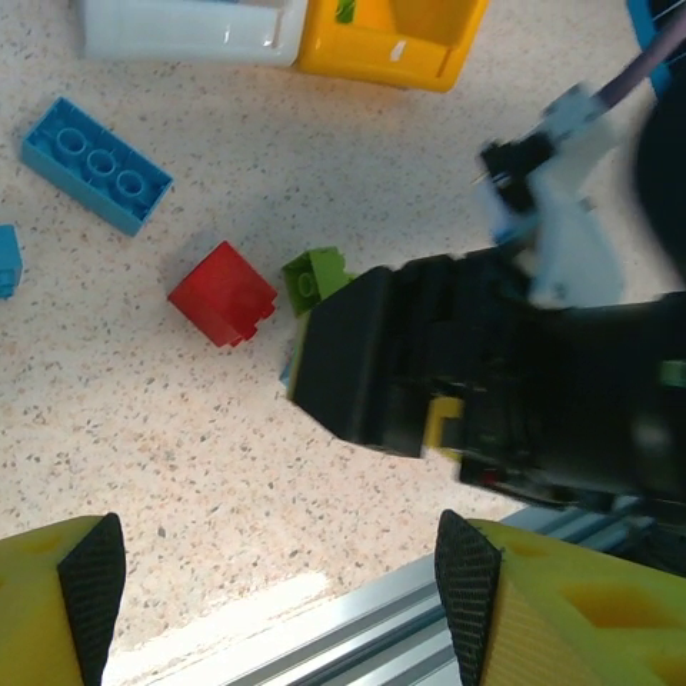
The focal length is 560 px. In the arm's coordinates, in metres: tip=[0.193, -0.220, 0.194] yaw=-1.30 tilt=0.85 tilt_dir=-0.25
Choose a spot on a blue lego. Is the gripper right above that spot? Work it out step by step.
Blue lego: at (76, 153)
Spot straight below the gripper: (84, 501)
Gap right in the picture ≈ -0.020 m
Gap up in the picture ≈ 0.157 m
Picture right, in the arm's axes = (cos(yaw), sin(yaw)) = (cos(-1.30), sin(-1.30)) = (0.267, -0.964)
Picture up, in the arm's axes = (-sin(yaw), cos(yaw)) = (0.964, 0.267)
Move = gap right * picture right + gap up * picture up = -0.020 * (0.267, -0.964) + 0.157 * (0.964, 0.267) = (0.146, 0.061) m
Target = tip + move = (0.193, -0.220) + (0.146, 0.061) = (0.339, -0.159) m
Distance to move = sqrt(0.146^2 + 0.061^2) = 0.158 m
Lined up (within 0.02 m)? 0.158 >= 0.02, so no
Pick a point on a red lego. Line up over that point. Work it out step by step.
Red lego: at (225, 299)
Spot straight below the gripper: (84, 501)
Gap right in the picture ≈ 0.053 m
Gap up in the picture ≈ 0.094 m
Picture right, in the arm's axes = (cos(yaw), sin(yaw)) = (cos(-1.30), sin(-1.30)) = (0.267, -0.964)
Picture up, in the arm's axes = (-sin(yaw), cos(yaw)) = (0.964, 0.267)
Move = gap right * picture right + gap up * picture up = 0.053 * (0.267, -0.964) + 0.094 * (0.964, 0.267) = (0.105, -0.026) m
Target = tip + move = (0.193, -0.220) + (0.105, -0.026) = (0.298, -0.246) m
Distance to move = sqrt(0.105^2 + (-0.026)^2) = 0.108 m
Lined up before the move (within 0.02 m)? 0.108 >= 0.02, so no
